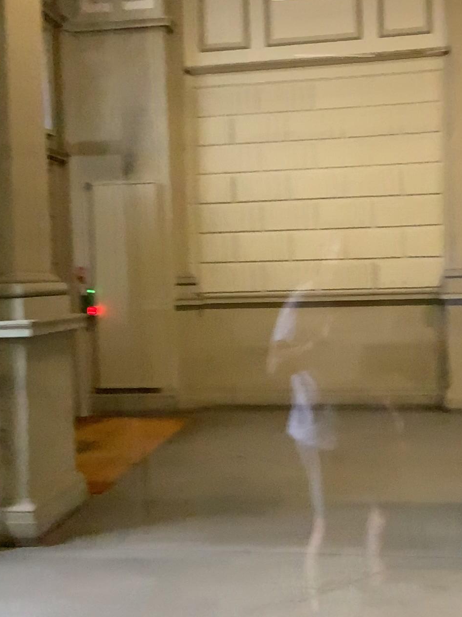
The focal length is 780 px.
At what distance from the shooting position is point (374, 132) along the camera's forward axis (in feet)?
4.64

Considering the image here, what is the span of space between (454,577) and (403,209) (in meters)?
2.89

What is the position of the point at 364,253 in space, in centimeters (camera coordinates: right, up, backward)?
(24, 10, -141)

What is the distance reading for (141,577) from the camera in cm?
405

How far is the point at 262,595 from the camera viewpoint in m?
3.74

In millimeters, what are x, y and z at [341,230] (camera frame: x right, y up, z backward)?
(204, 143, -1416)

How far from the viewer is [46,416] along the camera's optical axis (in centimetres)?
476

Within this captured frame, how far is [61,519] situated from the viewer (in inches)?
193

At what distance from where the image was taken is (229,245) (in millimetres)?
1441

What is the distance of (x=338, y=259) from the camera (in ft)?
4.66

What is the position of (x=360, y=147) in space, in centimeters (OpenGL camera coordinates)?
(24, 30, -141)

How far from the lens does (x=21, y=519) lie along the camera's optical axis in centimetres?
468

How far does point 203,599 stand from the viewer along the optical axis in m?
3.74
